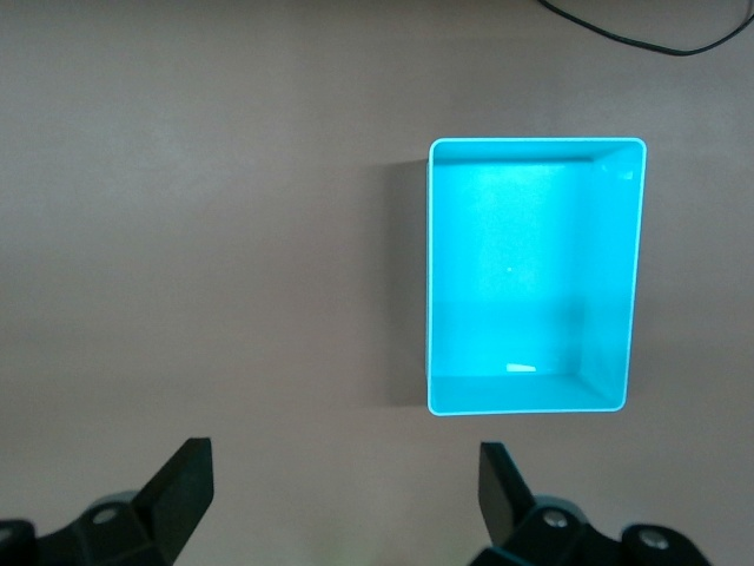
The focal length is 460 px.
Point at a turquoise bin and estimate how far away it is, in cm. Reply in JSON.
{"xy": [535, 217], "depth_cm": 60.5}
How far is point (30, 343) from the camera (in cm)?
62.5
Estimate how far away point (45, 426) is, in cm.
64.5
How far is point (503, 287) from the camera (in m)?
0.619
